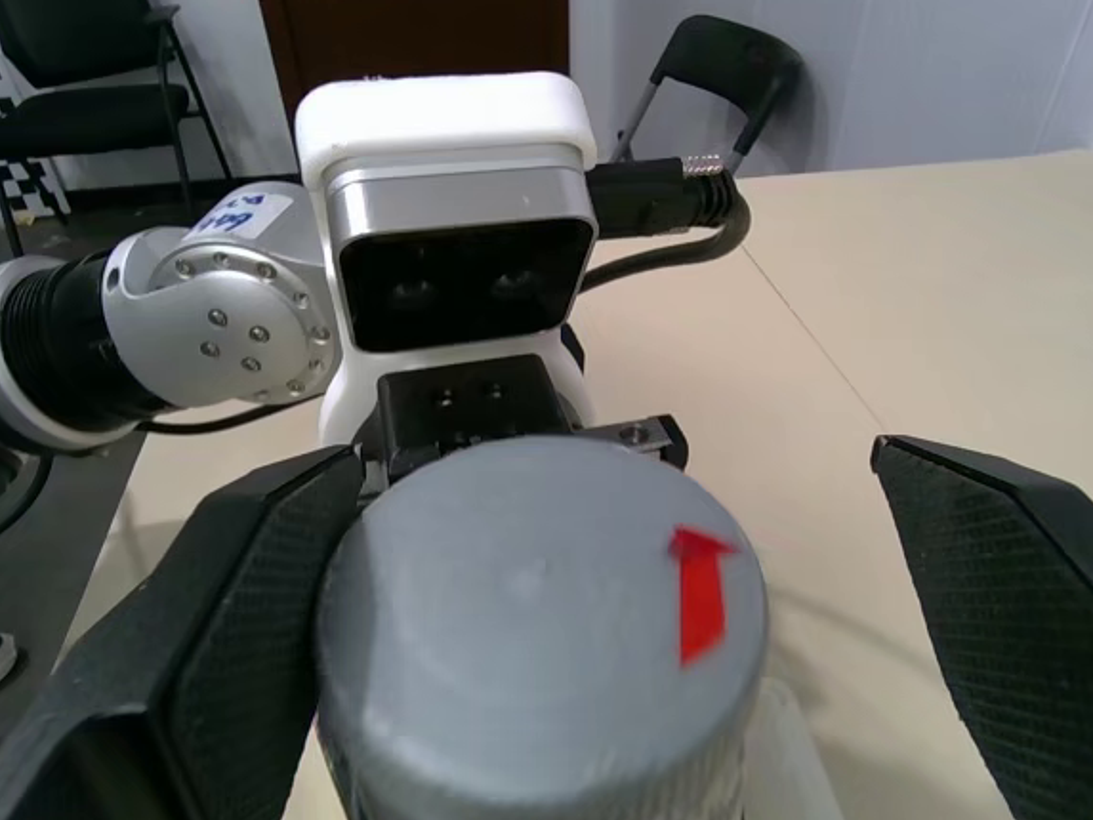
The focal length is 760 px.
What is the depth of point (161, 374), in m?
0.229
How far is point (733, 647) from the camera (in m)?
0.073
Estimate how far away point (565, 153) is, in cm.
12.5
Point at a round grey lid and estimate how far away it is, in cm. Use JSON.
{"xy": [510, 687], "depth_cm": 6.9}
